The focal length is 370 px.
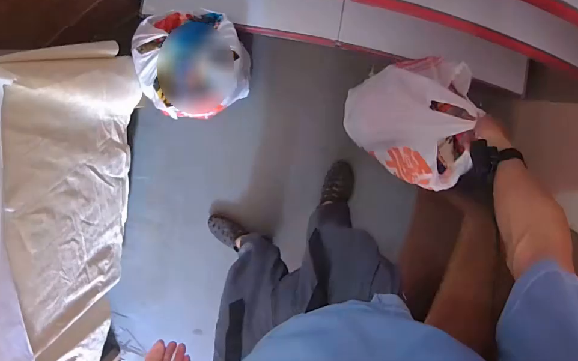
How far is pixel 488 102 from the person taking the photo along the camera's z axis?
1.247 m

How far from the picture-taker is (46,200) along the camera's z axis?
86.6 centimetres

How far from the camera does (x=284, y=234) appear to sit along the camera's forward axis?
139.7 cm

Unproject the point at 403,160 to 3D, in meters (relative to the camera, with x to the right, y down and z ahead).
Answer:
(0.295, -0.048, 0.918)

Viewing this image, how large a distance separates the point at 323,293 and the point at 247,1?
0.941 metres

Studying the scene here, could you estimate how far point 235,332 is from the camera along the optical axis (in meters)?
0.618

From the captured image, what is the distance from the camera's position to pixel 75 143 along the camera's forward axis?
3.093 ft

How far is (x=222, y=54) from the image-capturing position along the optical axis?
1.053 metres

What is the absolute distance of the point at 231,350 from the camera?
22.58 inches

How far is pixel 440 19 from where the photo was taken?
2.478 ft

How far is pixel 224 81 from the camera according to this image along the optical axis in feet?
3.631

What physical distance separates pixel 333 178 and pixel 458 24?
0.767 meters

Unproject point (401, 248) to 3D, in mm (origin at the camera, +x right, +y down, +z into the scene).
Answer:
(431, 259, 1347)

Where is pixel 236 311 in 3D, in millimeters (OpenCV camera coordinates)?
(-95, 256, 684)

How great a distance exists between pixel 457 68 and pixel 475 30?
0.130 m
